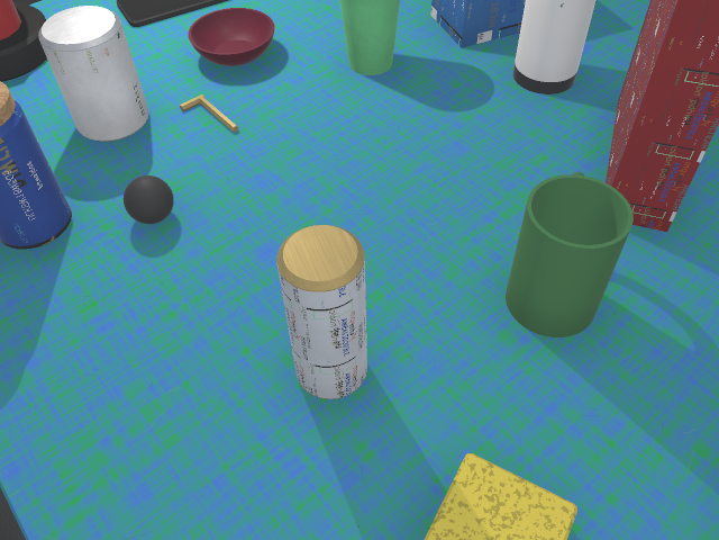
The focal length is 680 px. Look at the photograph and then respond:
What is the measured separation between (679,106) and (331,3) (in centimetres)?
49.1

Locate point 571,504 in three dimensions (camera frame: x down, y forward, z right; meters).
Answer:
(0.142, 0.412, 0.128)

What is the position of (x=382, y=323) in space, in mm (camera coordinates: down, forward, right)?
(42, 538, 18)

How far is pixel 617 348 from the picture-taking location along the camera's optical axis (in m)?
0.518

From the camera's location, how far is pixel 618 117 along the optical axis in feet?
2.173

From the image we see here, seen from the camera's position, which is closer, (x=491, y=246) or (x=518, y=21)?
(x=491, y=246)

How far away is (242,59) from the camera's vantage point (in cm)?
74.0

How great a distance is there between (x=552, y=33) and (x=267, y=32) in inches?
12.44

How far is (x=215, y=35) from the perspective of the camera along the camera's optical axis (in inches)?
31.14

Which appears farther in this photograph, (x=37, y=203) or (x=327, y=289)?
(x=37, y=203)

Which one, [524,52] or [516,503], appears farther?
[524,52]

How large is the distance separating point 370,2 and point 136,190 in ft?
0.980

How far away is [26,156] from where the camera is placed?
0.536 m

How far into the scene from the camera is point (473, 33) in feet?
2.540

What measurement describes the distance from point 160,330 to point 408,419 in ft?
0.683

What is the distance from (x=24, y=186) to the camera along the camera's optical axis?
1.789 ft

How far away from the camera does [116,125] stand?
67.2 cm
